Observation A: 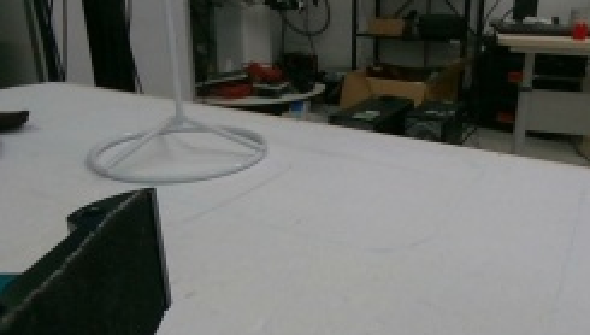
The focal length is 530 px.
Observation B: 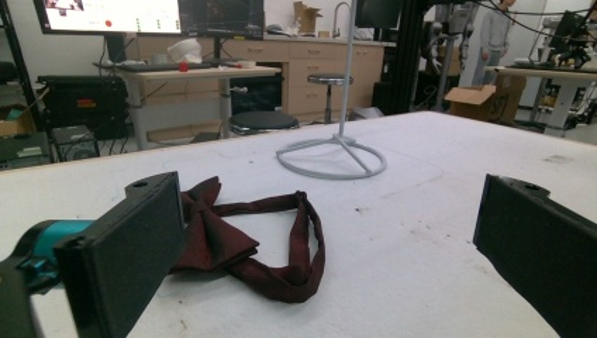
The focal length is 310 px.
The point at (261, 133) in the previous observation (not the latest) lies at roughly 0.50 meters from the camera.
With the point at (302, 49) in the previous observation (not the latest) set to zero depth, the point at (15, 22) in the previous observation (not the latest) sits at -1.67 meters.
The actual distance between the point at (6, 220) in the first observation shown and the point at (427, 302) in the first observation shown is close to 0.25 meters.
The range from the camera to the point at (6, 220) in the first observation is 0.33 meters.
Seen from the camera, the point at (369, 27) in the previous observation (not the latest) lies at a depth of 2.94 meters.
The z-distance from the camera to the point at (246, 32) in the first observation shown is 2.81 meters.
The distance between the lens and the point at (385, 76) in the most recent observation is 3.73 meters.
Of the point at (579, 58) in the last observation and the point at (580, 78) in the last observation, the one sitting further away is the point at (579, 58) in the last observation.
